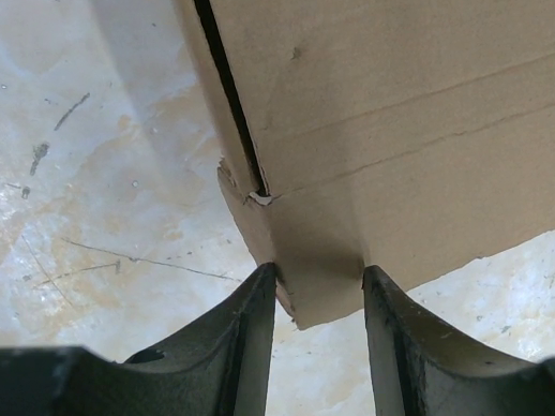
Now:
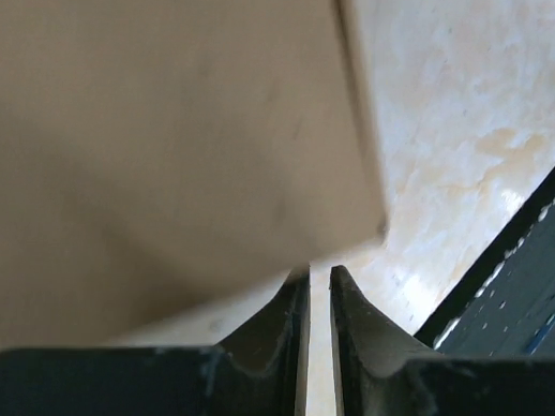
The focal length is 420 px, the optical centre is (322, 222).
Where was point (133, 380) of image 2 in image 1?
on the gripper
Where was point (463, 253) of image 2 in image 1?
out of view
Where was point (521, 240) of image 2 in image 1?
out of view
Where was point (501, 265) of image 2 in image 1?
out of view
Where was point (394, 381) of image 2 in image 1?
on the gripper
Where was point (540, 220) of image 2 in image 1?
out of view
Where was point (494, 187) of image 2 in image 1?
out of view
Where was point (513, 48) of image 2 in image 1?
out of view
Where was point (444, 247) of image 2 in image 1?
out of view
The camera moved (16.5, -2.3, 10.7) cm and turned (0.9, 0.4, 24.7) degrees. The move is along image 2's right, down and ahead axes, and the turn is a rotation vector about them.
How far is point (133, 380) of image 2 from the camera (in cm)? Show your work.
Match in image 1: it moves with the camera, so can't triangulate
Depth ≈ 3.3 cm
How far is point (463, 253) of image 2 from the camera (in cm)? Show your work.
Match in image 1: out of view, so can't triangulate
Depth ≈ 22.6 cm
